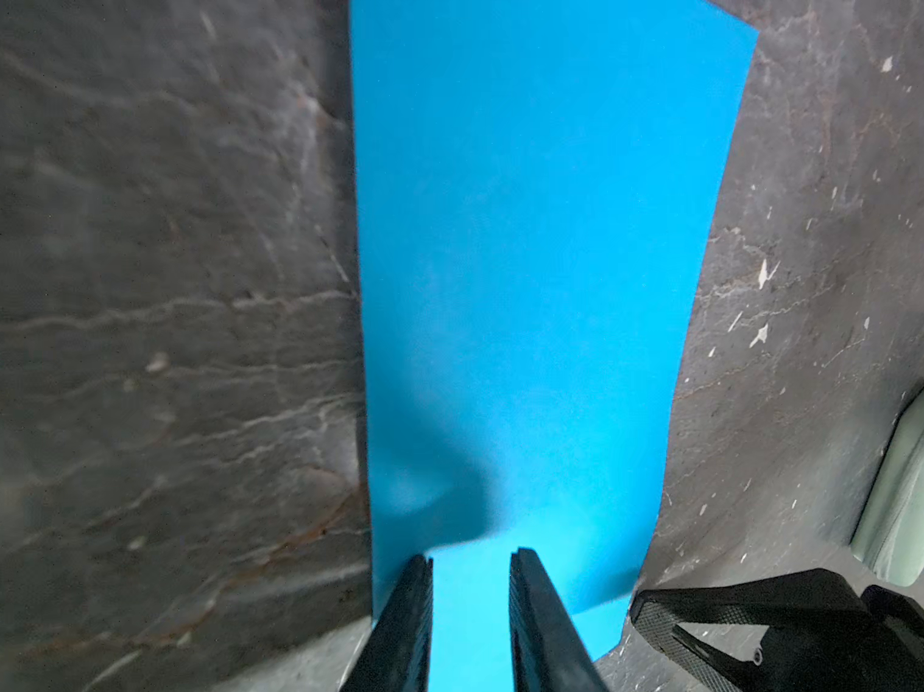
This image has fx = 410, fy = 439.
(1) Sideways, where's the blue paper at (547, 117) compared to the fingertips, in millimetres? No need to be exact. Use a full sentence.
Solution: With respect to the gripper tips, the lateral displacement of the blue paper is 15 mm right.
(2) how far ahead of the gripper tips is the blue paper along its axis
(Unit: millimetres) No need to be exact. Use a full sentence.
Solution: The remaining forward travel before the fingers are even with the blue paper is 21 mm.
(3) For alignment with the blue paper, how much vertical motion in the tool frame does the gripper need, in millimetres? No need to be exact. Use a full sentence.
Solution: To line the gripper up with the blue paper in its own frame, it must move 89 mm up.
